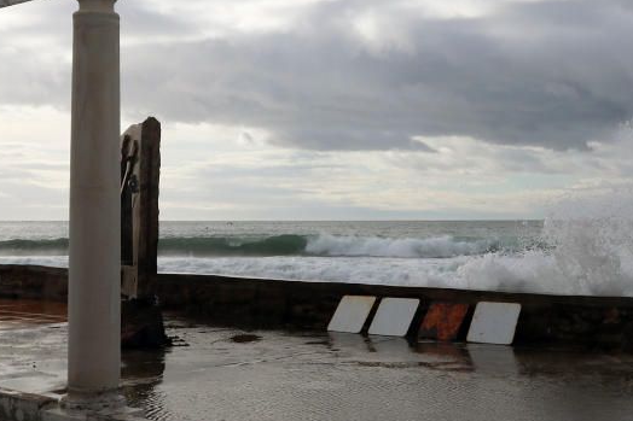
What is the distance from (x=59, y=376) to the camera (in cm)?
881

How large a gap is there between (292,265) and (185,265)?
5.55 metres

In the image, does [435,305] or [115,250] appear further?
[435,305]

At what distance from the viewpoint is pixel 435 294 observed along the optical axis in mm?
12250

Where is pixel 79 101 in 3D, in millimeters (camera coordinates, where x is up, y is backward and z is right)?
(840, -7214, -1829)

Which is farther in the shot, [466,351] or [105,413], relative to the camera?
[466,351]

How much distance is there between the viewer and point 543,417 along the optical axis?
7.01 m

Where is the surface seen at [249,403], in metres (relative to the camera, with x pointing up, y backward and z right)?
(-1.57, -7.72, -0.54)

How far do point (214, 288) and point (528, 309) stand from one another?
504 centimetres

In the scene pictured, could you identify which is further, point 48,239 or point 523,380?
point 48,239

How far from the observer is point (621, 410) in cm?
722

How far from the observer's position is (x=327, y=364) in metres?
9.79

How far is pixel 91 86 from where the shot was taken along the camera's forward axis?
7.19m

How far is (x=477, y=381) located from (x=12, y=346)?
5.60 m

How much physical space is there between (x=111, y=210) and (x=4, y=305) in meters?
10.6

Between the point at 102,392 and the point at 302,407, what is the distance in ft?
5.14

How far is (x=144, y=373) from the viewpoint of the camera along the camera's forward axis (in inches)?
364

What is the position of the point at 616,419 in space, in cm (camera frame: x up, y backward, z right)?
(-154, -693, 221)

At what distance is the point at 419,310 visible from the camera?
479 inches

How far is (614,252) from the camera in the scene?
18.7m

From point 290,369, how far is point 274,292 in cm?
395

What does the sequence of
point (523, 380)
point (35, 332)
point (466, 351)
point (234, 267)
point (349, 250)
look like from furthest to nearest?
point (349, 250)
point (234, 267)
point (35, 332)
point (466, 351)
point (523, 380)

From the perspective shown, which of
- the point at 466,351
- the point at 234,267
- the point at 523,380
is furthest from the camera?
the point at 234,267
